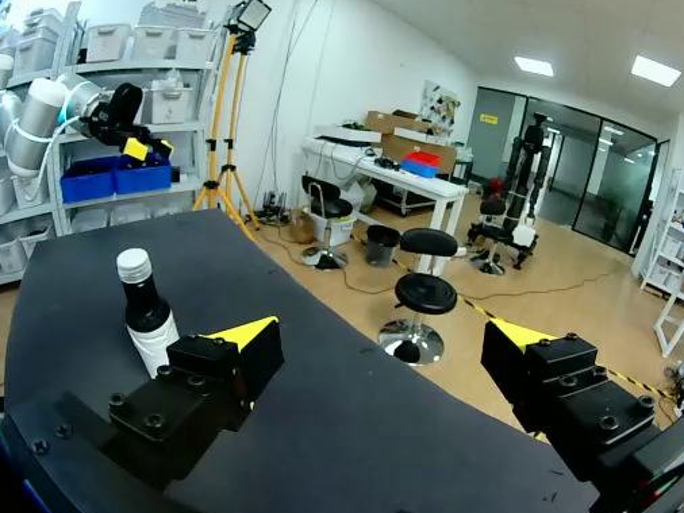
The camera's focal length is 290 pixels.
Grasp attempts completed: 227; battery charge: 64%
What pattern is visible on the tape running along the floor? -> The floor tape has alternating black and yellow stripes.
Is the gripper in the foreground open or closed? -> The gripper is open, with its two jaws spread apart.
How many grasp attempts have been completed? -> A total of 227 grasp attempts have been completed.
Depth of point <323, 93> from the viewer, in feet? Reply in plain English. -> The picture puts point <323, 93> at a depth of 8.5 feet.
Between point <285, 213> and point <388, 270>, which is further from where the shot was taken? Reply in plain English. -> Between point <388, 270> and point <285, 213>, the one lying at greater depth is point <285, 213>.
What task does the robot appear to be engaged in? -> The robot appears to be preparing to pick up a bottle from the dark table.
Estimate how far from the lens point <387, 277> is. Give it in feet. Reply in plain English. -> The estimated depth of point <387, 277> from the camera is 6.9 feet.
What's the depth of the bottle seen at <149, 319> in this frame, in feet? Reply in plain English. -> The bottle seen at <149, 319> appears at a camera distance of 0.9 feet.
